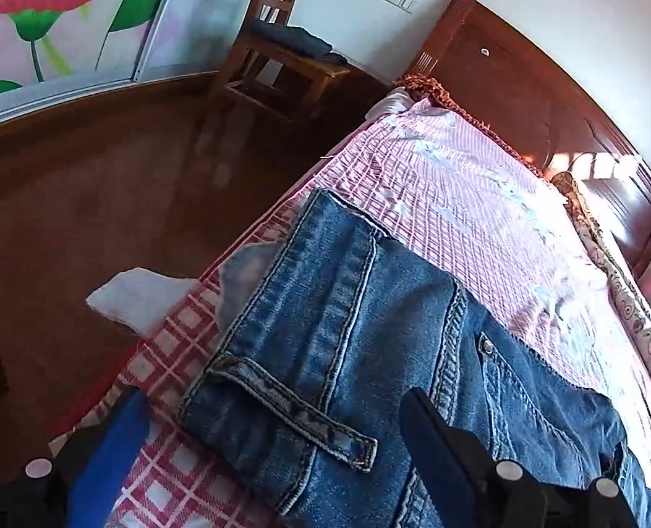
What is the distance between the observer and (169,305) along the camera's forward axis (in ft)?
0.43

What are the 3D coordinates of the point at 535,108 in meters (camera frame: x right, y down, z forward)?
(1.065, -0.778, 1.574)

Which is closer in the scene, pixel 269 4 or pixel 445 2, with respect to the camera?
pixel 269 4

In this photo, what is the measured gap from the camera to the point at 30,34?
1.946 ft

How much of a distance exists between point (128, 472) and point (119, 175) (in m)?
1.01

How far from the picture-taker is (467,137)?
3.590 ft

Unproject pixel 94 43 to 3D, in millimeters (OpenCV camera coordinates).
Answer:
(-643, -678, 832)

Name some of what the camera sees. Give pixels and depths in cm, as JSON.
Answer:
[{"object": "wooden chair", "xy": [280, 49], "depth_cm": 110.9}, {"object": "headboard", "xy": [551, 117], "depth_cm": 157.5}, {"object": "jeans", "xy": [366, 377], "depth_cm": 13.8}]

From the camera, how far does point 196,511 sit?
0.293 ft

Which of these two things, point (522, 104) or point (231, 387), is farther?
point (522, 104)

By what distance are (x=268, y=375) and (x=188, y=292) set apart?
4.9cm

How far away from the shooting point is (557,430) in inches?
7.18

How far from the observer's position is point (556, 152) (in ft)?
5.35

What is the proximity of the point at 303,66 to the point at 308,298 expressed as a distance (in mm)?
1166

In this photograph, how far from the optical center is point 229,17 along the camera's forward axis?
131.2 centimetres

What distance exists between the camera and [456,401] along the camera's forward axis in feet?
0.48

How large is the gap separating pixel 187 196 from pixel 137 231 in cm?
22.7

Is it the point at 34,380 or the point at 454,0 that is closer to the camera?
the point at 34,380
